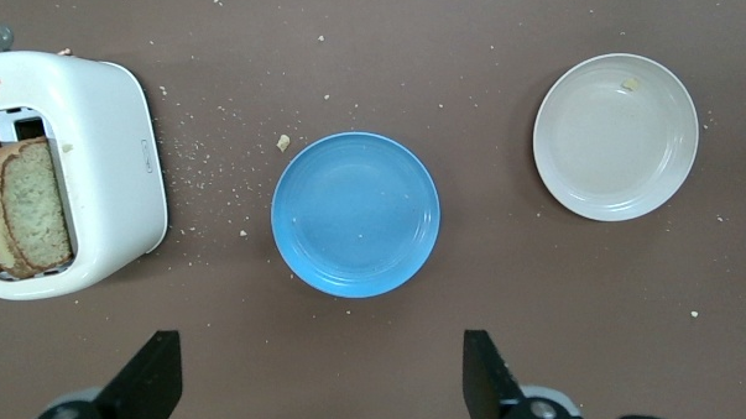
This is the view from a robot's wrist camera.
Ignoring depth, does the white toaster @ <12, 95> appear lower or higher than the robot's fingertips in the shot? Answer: higher
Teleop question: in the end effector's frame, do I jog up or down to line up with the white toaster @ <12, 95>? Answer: up
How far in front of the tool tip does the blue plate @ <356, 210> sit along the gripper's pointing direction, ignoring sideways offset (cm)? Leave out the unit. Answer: 41.4
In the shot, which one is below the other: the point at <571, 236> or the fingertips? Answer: the fingertips
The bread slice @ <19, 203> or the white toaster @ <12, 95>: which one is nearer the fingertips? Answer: bread slice
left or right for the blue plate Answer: right
